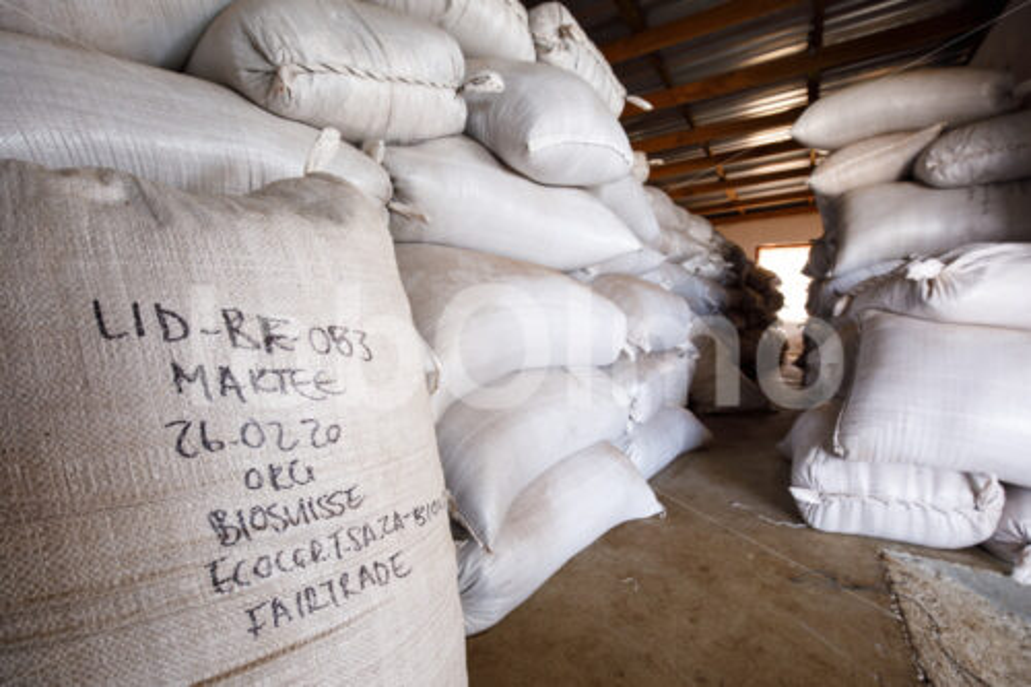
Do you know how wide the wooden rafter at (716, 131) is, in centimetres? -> 13 cm
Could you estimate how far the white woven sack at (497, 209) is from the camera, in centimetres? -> 139 cm
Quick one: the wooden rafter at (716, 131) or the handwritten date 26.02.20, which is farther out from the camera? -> The wooden rafter
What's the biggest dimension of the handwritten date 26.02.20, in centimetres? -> 23 cm
